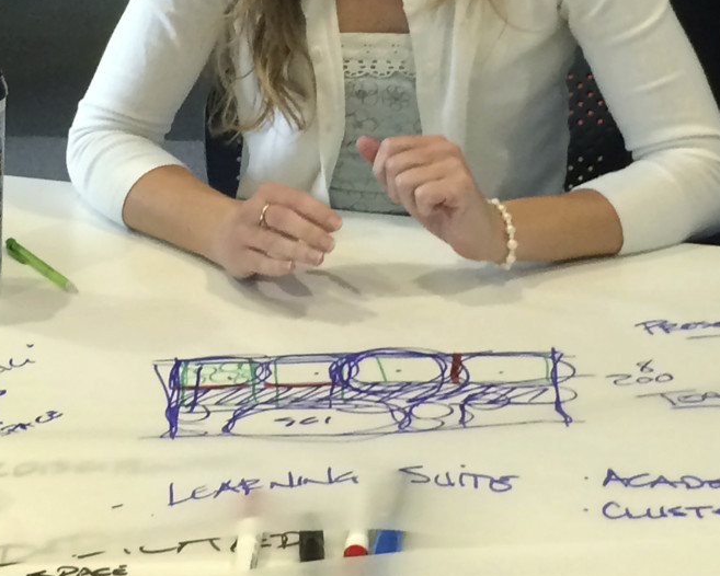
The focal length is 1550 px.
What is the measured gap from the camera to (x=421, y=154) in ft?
3.73

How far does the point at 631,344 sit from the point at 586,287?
113 millimetres

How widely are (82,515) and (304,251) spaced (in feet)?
1.09

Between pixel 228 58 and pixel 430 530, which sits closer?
pixel 430 530

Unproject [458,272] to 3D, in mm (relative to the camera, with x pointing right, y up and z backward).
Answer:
(76, 12, -1191)

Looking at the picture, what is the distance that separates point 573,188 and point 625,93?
99 millimetres

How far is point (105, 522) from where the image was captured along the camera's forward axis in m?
0.85

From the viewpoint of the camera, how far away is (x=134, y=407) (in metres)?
0.98

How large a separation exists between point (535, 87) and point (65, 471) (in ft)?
2.32

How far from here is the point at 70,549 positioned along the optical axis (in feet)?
2.70

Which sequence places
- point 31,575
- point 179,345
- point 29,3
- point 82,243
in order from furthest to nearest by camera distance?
1. point 29,3
2. point 82,243
3. point 179,345
4. point 31,575

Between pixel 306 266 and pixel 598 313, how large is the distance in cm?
23

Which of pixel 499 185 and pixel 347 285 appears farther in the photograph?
pixel 499 185

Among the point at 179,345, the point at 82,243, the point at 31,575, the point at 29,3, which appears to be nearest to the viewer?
the point at 31,575

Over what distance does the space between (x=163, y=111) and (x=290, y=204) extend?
13.5 inches

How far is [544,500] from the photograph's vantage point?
2.80 ft

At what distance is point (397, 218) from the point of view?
1305 millimetres

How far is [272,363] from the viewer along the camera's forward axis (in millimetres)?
1045

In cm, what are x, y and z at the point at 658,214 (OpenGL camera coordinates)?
(24, 6, -122)

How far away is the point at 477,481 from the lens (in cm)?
88

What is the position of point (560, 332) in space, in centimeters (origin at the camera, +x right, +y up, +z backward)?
(14, -3, -108)

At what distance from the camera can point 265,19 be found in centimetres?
140

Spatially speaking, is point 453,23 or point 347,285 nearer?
point 347,285
